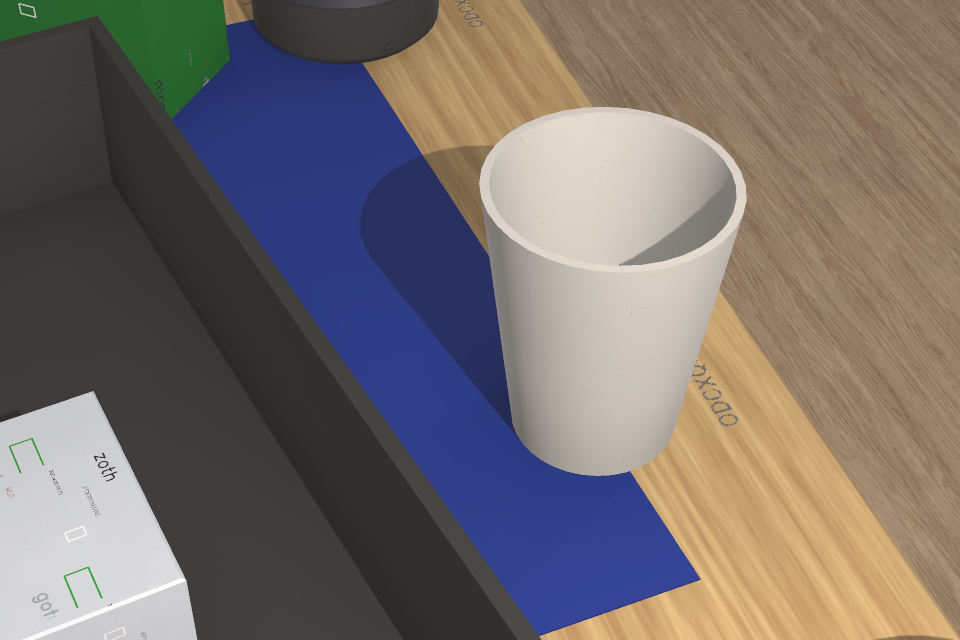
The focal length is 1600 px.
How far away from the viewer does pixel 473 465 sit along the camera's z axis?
536mm

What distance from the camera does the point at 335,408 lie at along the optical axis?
18.49 inches

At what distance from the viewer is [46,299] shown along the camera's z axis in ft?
1.934

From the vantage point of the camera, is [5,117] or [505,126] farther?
[505,126]

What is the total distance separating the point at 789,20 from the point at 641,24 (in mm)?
195

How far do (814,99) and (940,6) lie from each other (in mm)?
294

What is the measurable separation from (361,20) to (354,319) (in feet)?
0.541

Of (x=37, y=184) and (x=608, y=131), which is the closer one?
(x=608, y=131)

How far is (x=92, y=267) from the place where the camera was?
23.73 inches

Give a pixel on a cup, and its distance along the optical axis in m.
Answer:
[597, 321], 0.473 m

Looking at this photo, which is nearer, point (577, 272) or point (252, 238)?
point (577, 272)

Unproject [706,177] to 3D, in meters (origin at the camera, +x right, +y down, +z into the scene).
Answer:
(0.072, -0.045, 0.505)

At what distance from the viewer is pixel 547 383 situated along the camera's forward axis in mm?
504

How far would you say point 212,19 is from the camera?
68.4cm

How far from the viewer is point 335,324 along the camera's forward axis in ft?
1.922

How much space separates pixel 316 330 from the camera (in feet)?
1.556

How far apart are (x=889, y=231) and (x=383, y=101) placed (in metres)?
1.198

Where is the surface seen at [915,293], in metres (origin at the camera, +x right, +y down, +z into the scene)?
(0.464, -0.028, 1.703)
